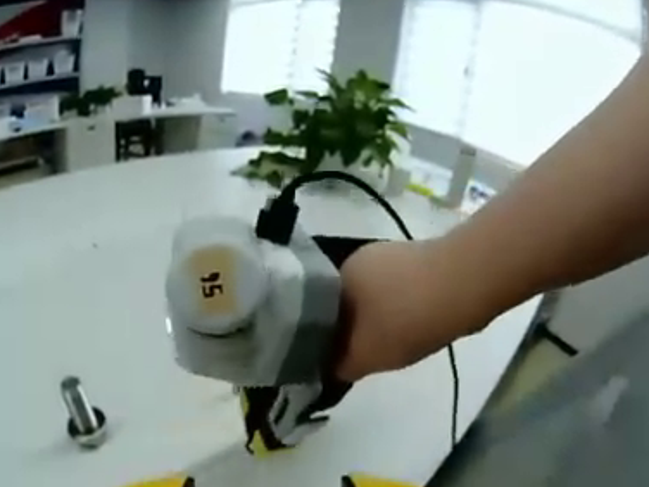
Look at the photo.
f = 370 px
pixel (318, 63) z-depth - 3127 mm.
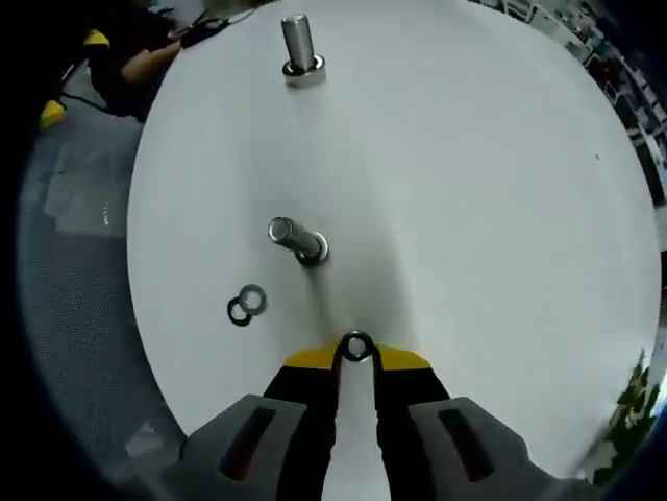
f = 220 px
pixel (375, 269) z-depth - 127 mm.
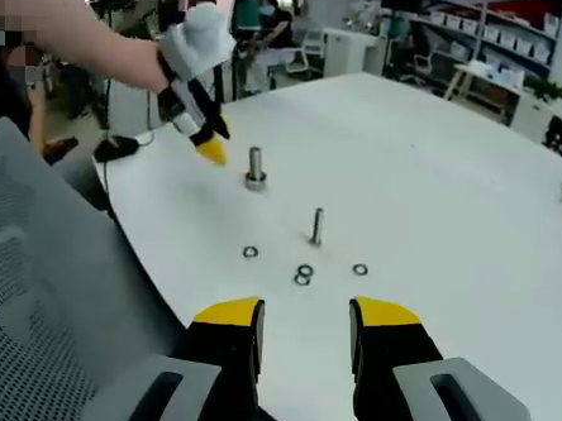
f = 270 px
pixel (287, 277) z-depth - 309 mm.
